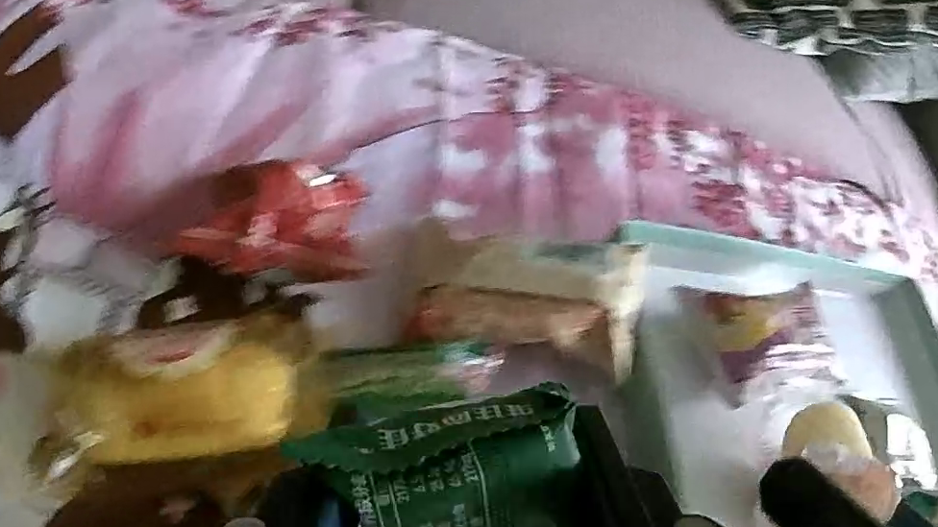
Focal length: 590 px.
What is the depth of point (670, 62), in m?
0.459
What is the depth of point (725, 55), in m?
0.496
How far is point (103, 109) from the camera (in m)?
0.244
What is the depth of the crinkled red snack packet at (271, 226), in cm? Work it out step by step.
True size ≈ 4.0 cm
Opposite edges: (267, 270), (278, 159)
Apparent size = √((278 - 267)² + (270 - 159)²) = 112 px
Depth = focal length · true size / apparent size = 590 · 4.0 / 112 = 21.1 cm
